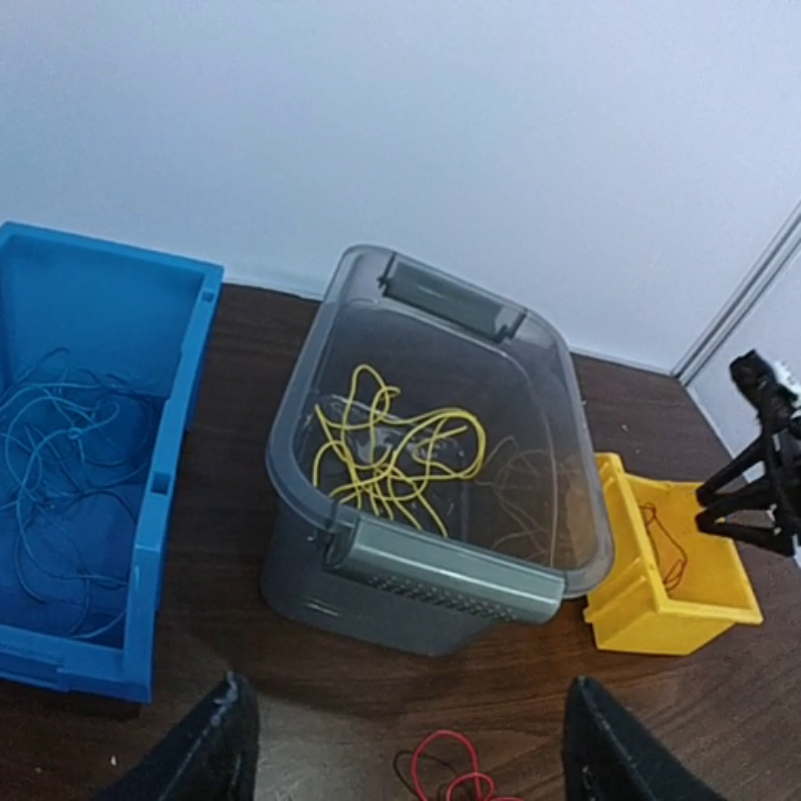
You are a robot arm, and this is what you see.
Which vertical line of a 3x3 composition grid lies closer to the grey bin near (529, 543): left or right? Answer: right
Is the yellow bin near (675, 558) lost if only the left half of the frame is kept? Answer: yes
